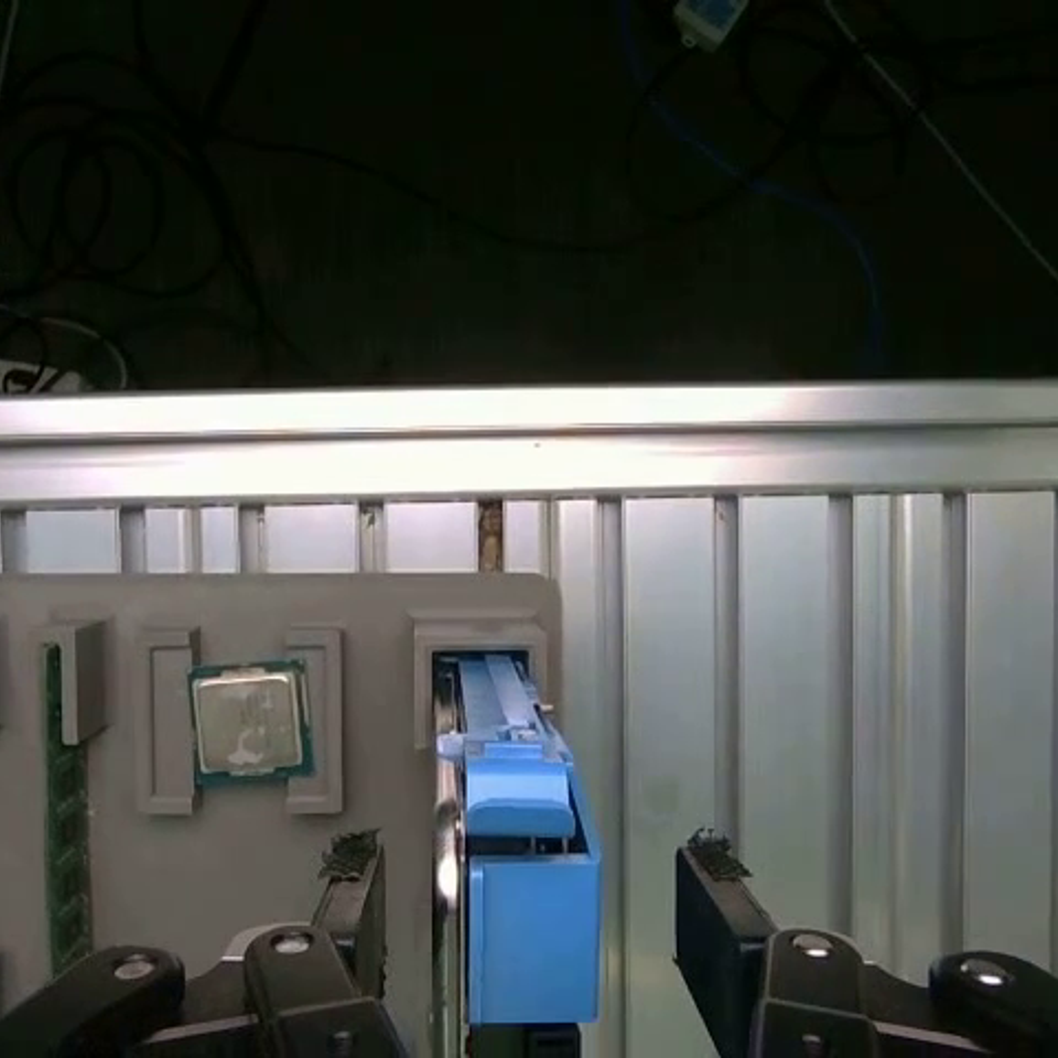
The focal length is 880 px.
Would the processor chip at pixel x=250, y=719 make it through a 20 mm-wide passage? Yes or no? No
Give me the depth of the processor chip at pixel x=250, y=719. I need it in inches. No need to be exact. Somewhere near 11 in.
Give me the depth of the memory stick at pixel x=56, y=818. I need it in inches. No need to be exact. Maybe 10 in.
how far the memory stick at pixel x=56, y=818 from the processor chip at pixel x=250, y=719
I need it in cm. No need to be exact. The distance is about 6 cm.
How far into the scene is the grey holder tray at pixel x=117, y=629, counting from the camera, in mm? Approximately 281 mm.
